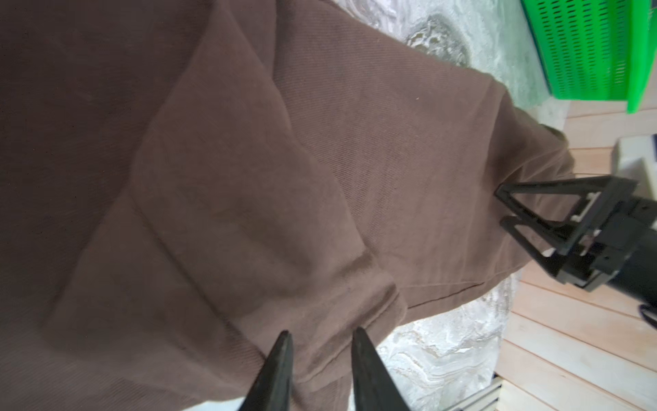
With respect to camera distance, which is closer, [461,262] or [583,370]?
[461,262]

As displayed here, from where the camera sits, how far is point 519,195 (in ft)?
0.782

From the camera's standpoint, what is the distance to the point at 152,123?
100 millimetres

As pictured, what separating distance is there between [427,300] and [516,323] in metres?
0.466

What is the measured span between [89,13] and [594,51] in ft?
1.631

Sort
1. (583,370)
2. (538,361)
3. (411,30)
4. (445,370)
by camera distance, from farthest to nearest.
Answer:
(538,361) > (583,370) > (445,370) > (411,30)

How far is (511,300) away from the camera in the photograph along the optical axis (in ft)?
1.572

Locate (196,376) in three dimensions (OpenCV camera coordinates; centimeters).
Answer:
(-6.3, 7.7, 11.5)

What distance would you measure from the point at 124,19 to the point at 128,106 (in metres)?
0.030

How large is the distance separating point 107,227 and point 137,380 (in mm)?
67

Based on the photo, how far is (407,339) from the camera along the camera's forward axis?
10.01 inches

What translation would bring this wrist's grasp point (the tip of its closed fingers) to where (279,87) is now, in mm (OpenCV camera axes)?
(-21, -112, 26)

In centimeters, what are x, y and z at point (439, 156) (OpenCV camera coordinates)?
(10.8, -4.8, 21.1)

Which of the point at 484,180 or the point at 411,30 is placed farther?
the point at 484,180

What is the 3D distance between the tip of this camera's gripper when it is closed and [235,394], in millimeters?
78

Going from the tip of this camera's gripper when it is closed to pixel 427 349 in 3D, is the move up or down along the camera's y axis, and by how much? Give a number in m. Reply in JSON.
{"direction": "down", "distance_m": 0.109}

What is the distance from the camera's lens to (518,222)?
0.293 metres

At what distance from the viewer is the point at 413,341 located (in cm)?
26.4

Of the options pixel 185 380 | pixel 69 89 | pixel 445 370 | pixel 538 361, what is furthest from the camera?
pixel 538 361

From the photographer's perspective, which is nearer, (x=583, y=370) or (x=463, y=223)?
(x=463, y=223)

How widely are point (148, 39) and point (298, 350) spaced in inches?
6.60

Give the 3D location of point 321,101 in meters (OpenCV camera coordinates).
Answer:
(0.000, -0.060, 0.134)

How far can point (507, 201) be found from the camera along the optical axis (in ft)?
0.749

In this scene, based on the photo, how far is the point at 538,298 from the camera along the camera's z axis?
522 mm

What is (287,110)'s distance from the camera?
12.5 centimetres

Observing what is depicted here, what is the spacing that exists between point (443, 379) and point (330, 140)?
37.3cm

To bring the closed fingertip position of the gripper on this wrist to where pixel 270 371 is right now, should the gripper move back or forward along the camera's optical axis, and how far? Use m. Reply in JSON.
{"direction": "back", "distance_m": 0.022}
